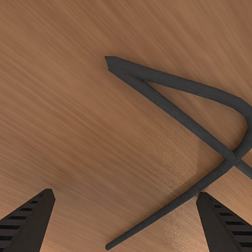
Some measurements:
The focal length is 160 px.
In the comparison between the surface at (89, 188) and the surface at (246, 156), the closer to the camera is the surface at (246, 156).
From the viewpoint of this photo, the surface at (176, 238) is 16 centimetres away.
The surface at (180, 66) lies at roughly 7 centimetres from the camera.
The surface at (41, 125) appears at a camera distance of 9 centimetres.
